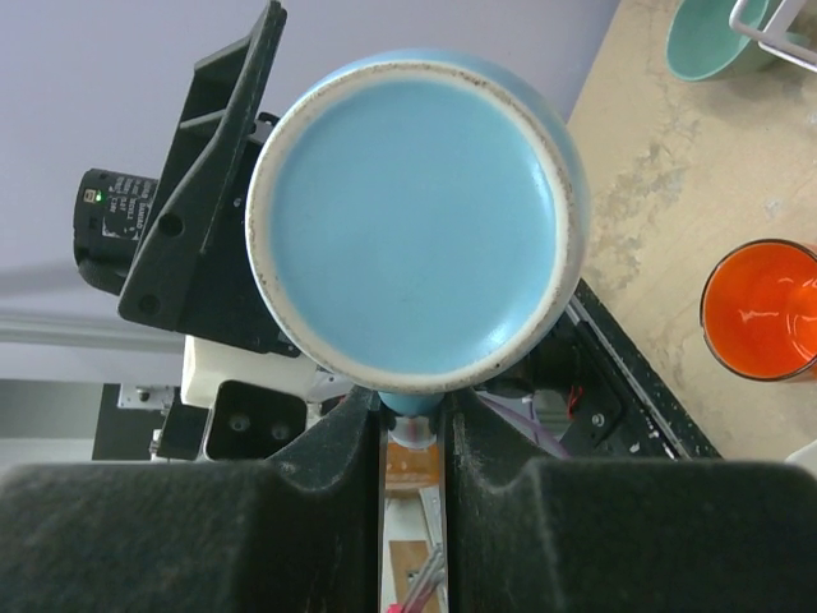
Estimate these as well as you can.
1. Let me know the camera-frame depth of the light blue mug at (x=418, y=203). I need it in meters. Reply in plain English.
The z-distance from the camera to the light blue mug at (x=418, y=203) is 0.09 meters.
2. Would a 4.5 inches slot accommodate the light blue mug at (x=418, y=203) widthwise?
yes
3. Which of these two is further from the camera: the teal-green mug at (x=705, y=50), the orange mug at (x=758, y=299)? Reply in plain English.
Between the orange mug at (x=758, y=299) and the teal-green mug at (x=705, y=50), the one that lies farther from the camera is the teal-green mug.
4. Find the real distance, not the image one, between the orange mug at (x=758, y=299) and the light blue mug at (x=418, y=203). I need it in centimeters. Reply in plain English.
As the crow flies, the orange mug at (x=758, y=299) to the light blue mug at (x=418, y=203) is 36 centimeters.
